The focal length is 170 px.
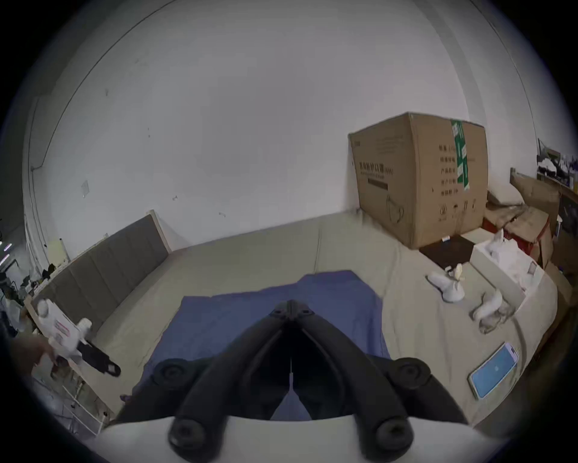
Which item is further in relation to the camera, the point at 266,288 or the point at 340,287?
the point at 266,288

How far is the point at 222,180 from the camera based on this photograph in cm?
102.7

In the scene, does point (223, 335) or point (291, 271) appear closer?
point (223, 335)

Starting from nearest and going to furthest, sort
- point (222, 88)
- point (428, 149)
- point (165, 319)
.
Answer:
point (428, 149), point (165, 319), point (222, 88)

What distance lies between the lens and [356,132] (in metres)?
0.807

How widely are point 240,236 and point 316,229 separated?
0.507 meters

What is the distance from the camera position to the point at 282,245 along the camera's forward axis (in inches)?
33.09

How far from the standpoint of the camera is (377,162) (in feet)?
2.254

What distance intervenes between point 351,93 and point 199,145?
1.036m

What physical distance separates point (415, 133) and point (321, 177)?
2.221ft

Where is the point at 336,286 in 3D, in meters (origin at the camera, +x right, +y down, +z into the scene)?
(0.145, 0.166, 0.490)

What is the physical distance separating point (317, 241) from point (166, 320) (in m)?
0.722

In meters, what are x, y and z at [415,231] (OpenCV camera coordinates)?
(0.464, -0.001, 0.516)

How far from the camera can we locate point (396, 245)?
597 millimetres

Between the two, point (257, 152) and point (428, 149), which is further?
point (257, 152)

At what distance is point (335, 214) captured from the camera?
1075 mm

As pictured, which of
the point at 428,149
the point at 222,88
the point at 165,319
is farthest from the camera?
the point at 222,88

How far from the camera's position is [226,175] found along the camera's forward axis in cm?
101.6

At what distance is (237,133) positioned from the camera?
2.990ft

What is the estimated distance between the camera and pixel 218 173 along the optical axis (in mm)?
1006

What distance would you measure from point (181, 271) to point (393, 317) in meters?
0.982

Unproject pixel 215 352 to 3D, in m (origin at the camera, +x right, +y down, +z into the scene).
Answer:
(-0.190, 0.312, 0.343)

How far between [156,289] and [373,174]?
4.118 ft
